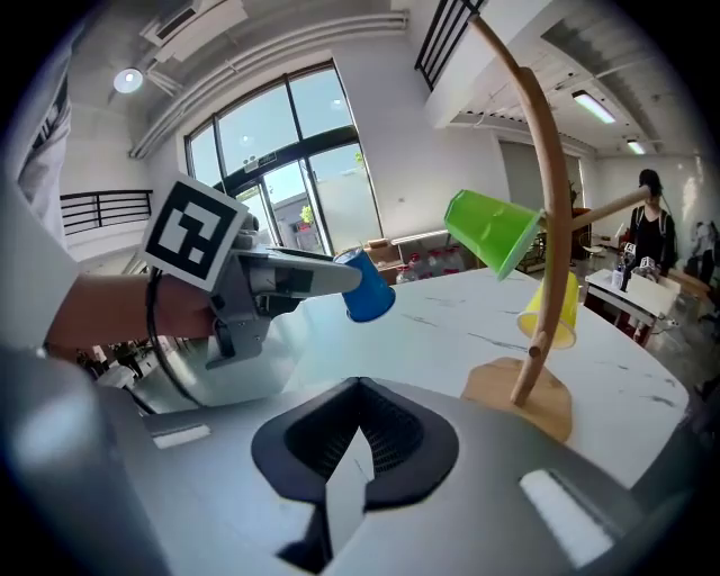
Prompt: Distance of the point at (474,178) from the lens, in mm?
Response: The camera is 2208 mm from the point at (474,178).

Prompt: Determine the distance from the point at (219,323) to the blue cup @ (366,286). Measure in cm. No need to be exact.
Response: Estimated: 15 cm.

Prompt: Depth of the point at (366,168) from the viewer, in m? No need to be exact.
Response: 2.37 m from the camera.

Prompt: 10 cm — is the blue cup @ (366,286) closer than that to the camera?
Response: no

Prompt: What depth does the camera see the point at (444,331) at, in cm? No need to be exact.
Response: About 34 cm from the camera.

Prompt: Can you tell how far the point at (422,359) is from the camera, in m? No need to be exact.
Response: About 0.29 m.

